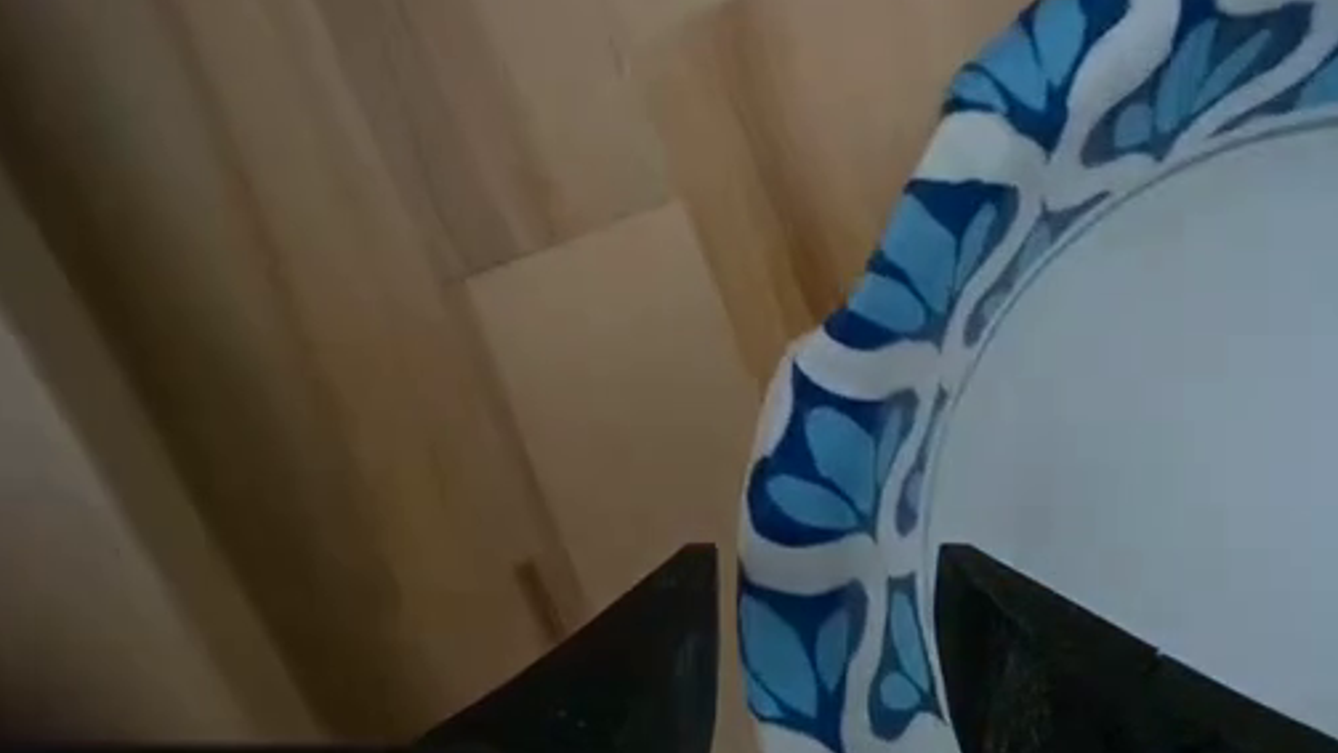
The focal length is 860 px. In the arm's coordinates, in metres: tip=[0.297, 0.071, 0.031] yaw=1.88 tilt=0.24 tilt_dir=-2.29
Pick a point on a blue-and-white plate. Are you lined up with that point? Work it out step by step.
Blue-and-white plate: pixel (1198, 368)
Going straight down, the gripper lands at: (844, 590)
Gap right in the picture ≈ 0.054 m
Gap up in the picture ≈ 0.026 m
Picture right, in the arm's axes = (cos(yaw), sin(yaw)) = (cos(1.88), sin(1.88)) = (-0.304, 0.953)
Picture up, in the arm's axes = (-sin(yaw), cos(yaw)) = (-0.953, -0.304)
Move = gap right × picture right + gap up × picture up = 0.054 × (-0.304, 0.953) + 0.026 × (-0.953, -0.304) = (-0.041, 0.044) m
Goal = tip + move = (0.297, 0.071) + (-0.041, 0.044) = (0.256, 0.115) m
Distance to move = √((-0.041)² + 0.044²) = 0.060 m
Lined up (within 0.02 m)? 0.060 ≥ 0.02, so no
